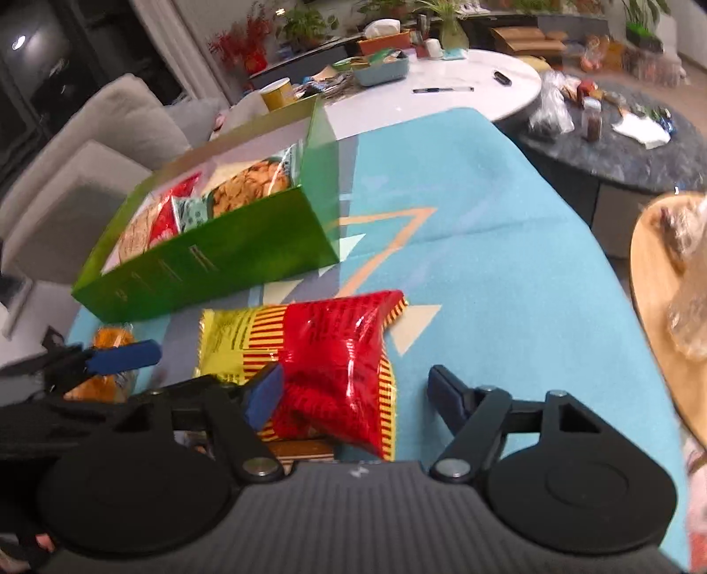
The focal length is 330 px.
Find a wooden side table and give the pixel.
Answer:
[654,283]

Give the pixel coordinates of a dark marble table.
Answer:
(641, 150)

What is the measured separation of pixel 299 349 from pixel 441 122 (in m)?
0.305

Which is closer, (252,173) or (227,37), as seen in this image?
(252,173)

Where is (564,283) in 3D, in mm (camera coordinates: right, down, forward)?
(122, -6, 166)

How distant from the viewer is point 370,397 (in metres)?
0.122

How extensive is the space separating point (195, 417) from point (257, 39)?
2468 mm

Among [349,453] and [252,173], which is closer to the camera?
[349,453]

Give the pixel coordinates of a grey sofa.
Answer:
(89, 146)

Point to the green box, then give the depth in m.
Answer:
(221, 265), 0.226 m

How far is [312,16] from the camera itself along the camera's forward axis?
5.055 ft

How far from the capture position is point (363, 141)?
0.346 m

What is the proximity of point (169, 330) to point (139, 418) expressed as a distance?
212 mm

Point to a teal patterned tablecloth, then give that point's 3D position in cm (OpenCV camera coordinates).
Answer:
[486, 221], at (9.0, -5.0, 21.2)

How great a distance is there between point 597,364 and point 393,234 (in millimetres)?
160

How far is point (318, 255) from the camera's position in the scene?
0.225 meters

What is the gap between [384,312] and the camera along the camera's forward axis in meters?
0.150

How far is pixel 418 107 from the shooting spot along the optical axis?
0.586 m

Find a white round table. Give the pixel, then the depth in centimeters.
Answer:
(486, 80), 60.6 centimeters

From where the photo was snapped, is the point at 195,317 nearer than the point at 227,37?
Yes

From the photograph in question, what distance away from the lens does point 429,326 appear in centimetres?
18.1

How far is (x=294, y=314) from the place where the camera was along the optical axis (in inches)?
5.92

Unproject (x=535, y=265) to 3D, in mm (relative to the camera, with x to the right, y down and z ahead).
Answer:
(109, -17, 180)
